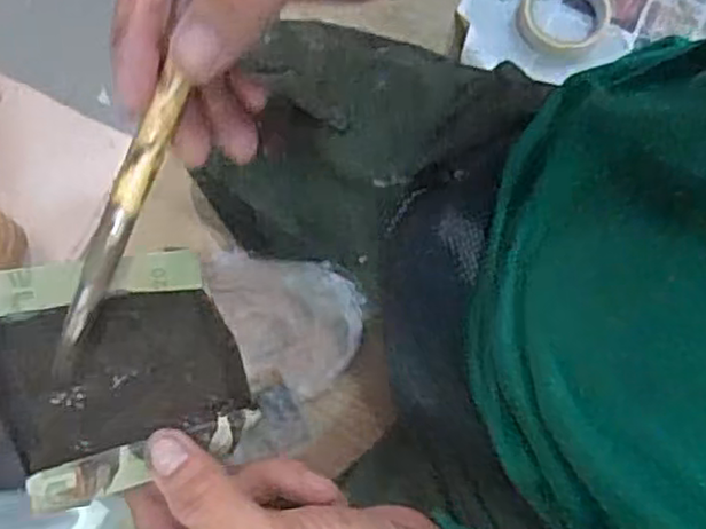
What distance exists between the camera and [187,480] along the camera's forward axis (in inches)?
10.94

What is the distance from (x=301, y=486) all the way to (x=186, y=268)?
0.095 metres

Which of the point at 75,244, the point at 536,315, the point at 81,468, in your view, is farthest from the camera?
the point at 75,244

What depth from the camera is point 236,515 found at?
27.1cm

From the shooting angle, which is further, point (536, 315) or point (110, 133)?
point (110, 133)

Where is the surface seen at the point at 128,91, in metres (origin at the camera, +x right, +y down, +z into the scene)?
(-0.070, -0.054, 0.248)

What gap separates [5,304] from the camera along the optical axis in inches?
11.31

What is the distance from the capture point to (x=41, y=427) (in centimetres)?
29.6

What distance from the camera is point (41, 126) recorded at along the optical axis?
86.2 cm

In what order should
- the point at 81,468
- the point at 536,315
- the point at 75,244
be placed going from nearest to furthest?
the point at 81,468 → the point at 536,315 → the point at 75,244

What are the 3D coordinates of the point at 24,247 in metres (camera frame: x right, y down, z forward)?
(-0.332, -0.017, 0.797)

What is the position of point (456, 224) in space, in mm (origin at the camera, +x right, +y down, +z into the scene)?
(66, -26, 526)

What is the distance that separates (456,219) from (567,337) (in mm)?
122

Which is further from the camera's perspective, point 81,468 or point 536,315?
point 536,315

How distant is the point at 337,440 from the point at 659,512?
442 millimetres

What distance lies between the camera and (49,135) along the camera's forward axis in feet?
2.828

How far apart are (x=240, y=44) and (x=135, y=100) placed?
39 millimetres

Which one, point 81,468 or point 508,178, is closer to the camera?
point 81,468

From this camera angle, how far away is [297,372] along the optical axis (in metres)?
0.785

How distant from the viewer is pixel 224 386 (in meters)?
0.322

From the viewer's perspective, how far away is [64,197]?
0.851 metres

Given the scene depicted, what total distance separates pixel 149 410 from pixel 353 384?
49.3cm

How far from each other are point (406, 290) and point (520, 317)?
10.7cm
